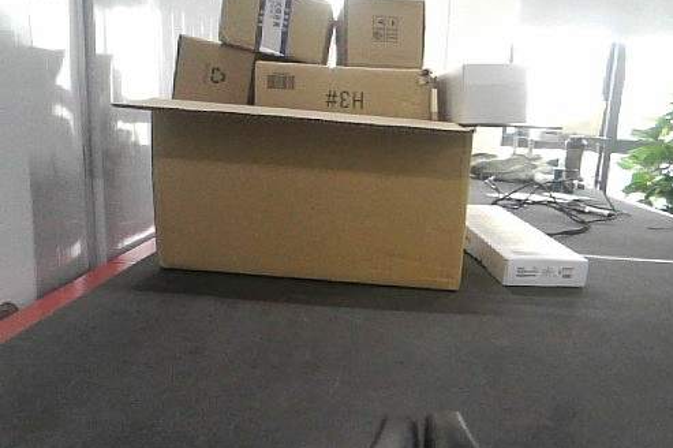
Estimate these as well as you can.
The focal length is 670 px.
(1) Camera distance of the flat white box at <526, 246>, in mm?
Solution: 1144 mm
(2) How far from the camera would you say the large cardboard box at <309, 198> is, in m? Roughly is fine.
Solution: 0.96 m
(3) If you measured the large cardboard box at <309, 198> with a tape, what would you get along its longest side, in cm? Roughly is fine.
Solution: 44 cm
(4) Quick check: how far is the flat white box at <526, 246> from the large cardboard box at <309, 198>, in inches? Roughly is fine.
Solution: 15 in
